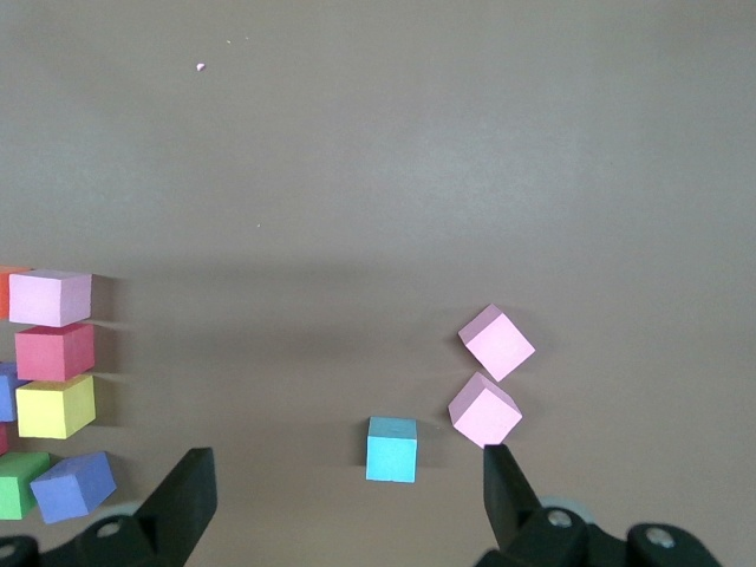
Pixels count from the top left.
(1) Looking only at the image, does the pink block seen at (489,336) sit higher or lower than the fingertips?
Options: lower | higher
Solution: higher
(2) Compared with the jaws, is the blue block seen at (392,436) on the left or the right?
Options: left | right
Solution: right
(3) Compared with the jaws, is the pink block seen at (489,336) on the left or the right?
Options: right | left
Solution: right
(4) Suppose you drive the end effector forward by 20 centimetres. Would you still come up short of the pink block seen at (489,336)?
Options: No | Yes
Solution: Yes
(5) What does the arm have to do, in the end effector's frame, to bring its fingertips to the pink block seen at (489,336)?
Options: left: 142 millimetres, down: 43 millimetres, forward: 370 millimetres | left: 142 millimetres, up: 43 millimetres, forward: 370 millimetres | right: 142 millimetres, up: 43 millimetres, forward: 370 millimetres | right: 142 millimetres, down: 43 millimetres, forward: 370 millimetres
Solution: right: 142 millimetres, down: 43 millimetres, forward: 370 millimetres
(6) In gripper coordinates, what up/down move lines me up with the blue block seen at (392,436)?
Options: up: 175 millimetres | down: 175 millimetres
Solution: down: 175 millimetres
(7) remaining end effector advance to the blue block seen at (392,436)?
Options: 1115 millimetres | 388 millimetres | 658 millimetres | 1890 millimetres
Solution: 388 millimetres
